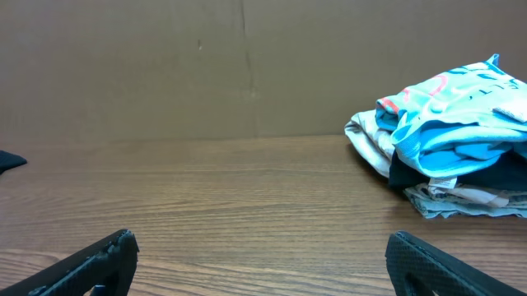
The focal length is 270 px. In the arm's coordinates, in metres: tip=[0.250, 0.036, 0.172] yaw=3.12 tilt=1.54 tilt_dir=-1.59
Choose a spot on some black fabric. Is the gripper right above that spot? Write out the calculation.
Black fabric: at (504, 177)
Where the gripper would land: below the picture
Offset right in the picture ≈ 0.254 m
Offset up in the picture ≈ 0.176 m
Picture right, in the arm's axes = (cos(yaw), sin(yaw)) = (cos(3.12), sin(3.12)) = (-1.000, 0.022)
Picture up, in the arm's axes = (-sin(yaw), cos(yaw)) = (-0.022, -1.000)
Move = offset right · picture right + offset up · picture up = 0.254 · (-1.000, 0.022) + 0.176 · (-0.022, -1.000) = (-0.258, -0.170) m
Target = tip + move = (0.250, 0.036) + (-0.258, -0.170) = (-0.008, -0.134) m
Distance to move = √((-0.258)² + (-0.170)²) = 0.309 m
Lined up (within 0.02 m)? 0.309 ≥ 0.02, so no
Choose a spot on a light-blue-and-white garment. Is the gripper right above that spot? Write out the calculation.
Light-blue-and-white garment: at (453, 136)
Where the gripper would land: below the picture
Offset right in the picture ≈ 0.198 m
Offset up in the picture ≈ 0.188 m
Picture right, in the arm's axes = (cos(yaw), sin(yaw)) = (cos(3.12), sin(3.12)) = (-1.000, 0.022)
Picture up, in the arm's axes = (-sin(yaw), cos(yaw)) = (-0.022, -1.000)
Move = offset right · picture right + offset up · picture up = 0.198 · (-1.000, 0.022) + 0.188 · (-0.022, -1.000) = (-0.202, -0.184) m
Target = tip + move = (0.250, 0.036) + (-0.202, -0.184) = (0.048, -0.148) m
Distance to move = √((-0.202)² + (-0.184)²) = 0.273 m
Lined up (within 0.02 m)? 0.273 ≥ 0.02, so no
